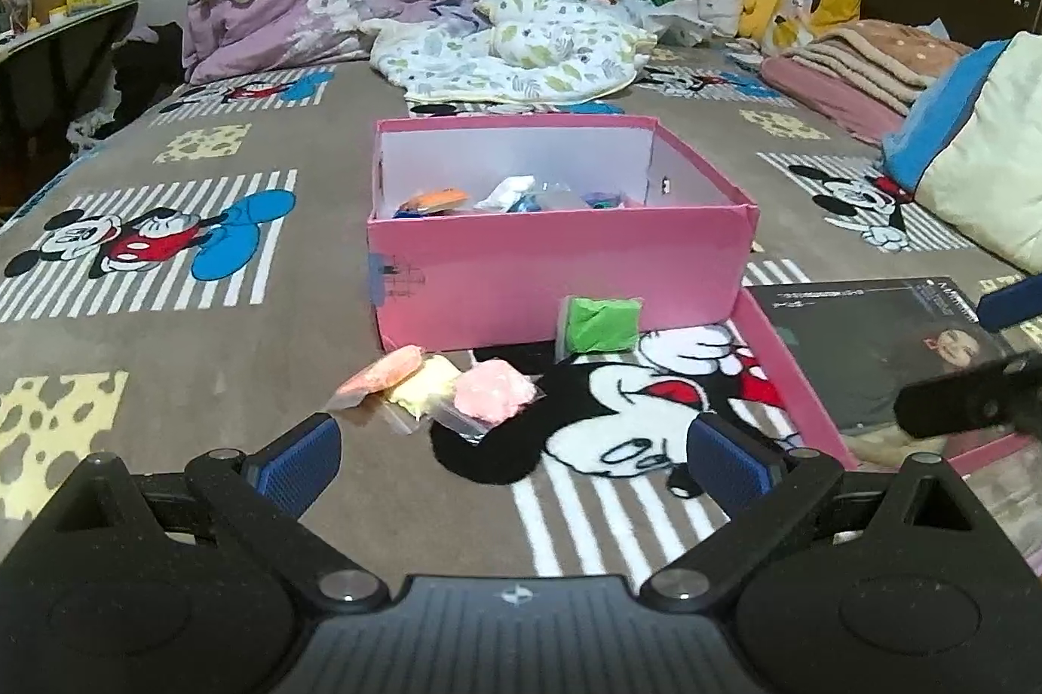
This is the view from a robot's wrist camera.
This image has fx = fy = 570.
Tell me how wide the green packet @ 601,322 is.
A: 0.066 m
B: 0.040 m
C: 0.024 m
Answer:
B
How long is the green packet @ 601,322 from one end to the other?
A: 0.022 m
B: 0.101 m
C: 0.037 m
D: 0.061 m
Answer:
D
